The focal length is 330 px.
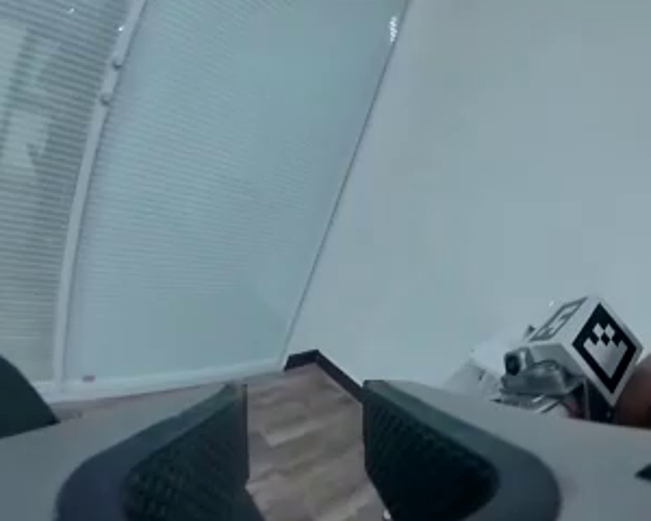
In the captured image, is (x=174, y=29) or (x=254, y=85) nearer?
(x=174, y=29)

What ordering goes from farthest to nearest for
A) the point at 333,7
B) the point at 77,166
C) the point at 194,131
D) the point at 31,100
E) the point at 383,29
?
the point at 383,29 > the point at 333,7 > the point at 194,131 > the point at 77,166 > the point at 31,100

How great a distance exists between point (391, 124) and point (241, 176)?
0.88 m

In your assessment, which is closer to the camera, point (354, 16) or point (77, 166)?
point (77, 166)

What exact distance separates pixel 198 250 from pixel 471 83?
4.899ft

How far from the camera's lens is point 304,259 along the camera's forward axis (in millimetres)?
1675

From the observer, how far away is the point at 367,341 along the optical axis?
1.81 m

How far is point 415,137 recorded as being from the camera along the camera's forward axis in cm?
159.5

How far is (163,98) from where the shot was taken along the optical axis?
89.6cm

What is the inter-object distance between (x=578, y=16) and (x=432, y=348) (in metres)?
1.77

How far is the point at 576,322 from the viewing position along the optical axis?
8.98 inches

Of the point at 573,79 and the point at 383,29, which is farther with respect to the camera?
the point at 383,29

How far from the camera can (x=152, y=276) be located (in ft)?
3.72

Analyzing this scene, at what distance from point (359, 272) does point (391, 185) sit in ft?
1.65

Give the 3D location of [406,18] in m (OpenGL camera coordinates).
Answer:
(0.443, 1.252, -1.430)

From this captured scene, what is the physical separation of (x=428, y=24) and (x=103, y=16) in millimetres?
1589

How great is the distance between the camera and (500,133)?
1.37 m

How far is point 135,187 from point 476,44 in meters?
1.69

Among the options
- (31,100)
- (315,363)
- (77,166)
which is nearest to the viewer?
(31,100)

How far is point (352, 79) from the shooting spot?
138.9 cm

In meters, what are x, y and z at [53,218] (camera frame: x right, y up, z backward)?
(-0.832, 0.114, -0.816)

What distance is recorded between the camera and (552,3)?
1149mm

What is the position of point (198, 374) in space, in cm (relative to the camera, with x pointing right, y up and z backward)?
(-60.1, -55.6, -148.2)
